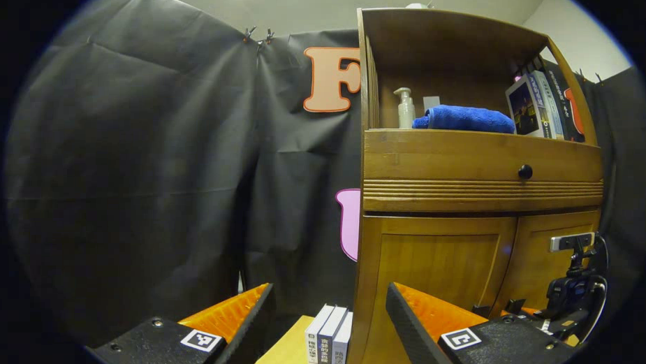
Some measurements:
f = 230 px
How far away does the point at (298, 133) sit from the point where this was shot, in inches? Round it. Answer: 29 in.
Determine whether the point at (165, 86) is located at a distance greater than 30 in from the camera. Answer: no
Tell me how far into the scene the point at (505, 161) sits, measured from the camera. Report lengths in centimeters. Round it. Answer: Roughly 26 cm.
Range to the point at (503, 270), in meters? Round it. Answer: The point at (503, 270) sits about 0.26 m away.
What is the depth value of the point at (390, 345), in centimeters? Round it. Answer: The camera is 32 cm from the point at (390, 345).
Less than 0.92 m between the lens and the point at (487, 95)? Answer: yes
